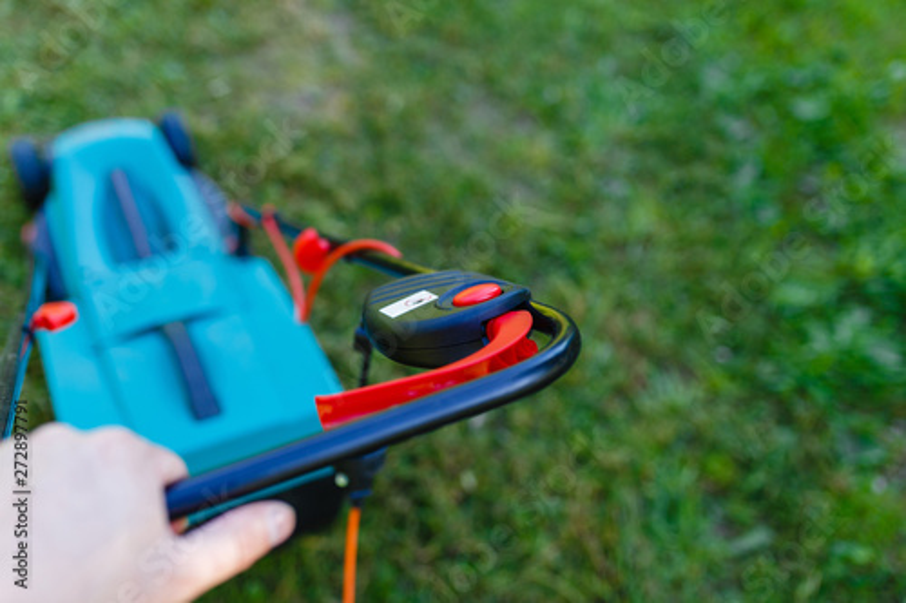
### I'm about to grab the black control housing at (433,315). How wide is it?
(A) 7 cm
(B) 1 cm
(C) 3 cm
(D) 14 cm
(A) 7 cm

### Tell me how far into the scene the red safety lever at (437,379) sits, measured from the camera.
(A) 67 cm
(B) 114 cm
(A) 67 cm

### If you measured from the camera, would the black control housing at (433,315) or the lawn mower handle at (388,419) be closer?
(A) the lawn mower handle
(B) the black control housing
(A) the lawn mower handle

